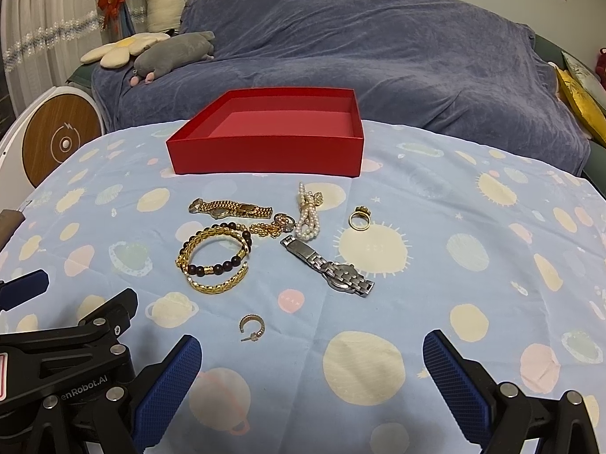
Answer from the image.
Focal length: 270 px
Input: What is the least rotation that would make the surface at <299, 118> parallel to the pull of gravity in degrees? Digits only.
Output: 88
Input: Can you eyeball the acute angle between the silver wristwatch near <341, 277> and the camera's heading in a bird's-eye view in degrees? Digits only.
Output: 55
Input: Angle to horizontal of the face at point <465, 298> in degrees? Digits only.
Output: 0
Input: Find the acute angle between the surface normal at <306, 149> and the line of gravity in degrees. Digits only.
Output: 88
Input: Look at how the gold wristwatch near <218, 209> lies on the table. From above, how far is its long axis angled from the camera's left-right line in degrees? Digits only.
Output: 10
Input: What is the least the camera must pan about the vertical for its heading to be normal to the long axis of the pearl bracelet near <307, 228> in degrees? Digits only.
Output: 86
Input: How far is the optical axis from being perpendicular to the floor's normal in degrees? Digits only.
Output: 43
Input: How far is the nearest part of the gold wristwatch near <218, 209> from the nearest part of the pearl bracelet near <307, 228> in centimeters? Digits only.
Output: 3
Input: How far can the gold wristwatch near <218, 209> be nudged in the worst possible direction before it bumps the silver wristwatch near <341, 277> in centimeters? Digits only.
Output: 4
